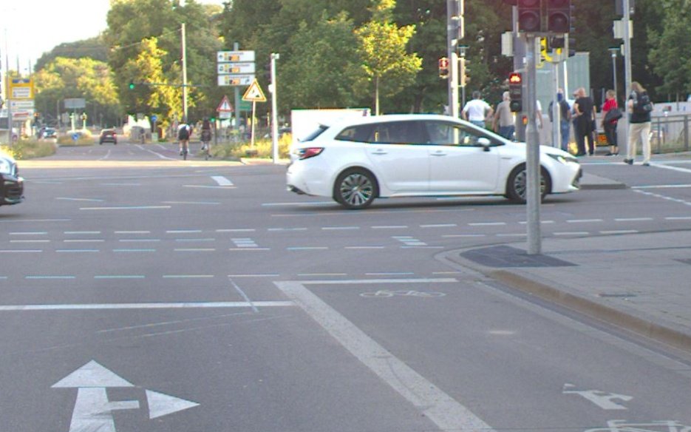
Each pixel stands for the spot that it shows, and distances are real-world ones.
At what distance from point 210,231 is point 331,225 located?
1.91m

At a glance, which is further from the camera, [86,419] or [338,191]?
[338,191]

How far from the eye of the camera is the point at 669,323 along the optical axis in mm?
18477

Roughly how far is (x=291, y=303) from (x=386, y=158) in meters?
16.9

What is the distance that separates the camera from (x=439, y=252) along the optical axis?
30.1 m

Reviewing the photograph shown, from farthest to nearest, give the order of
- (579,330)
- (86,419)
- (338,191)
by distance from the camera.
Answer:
(338,191) > (579,330) > (86,419)

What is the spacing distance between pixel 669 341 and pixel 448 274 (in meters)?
8.63

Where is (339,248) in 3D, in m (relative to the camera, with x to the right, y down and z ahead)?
(-0.07, 0.40, 30.99)

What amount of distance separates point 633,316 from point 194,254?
1098 cm

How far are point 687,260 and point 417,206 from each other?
40.7 feet

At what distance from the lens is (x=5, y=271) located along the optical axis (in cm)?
2724

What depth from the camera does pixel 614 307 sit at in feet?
67.5

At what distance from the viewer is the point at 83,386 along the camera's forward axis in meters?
15.2

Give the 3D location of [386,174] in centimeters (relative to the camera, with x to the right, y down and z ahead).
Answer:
(62, -64, 3913)

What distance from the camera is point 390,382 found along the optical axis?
15374 mm

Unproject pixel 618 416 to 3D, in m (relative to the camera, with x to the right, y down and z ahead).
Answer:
(1.45, 1.06, 13.39)

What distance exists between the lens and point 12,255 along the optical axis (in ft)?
97.2

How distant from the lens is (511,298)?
74.3 feet

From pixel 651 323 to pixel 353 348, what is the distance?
8.49 feet

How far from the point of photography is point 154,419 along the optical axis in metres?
13.3

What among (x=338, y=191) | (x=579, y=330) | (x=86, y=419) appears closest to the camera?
(x=86, y=419)
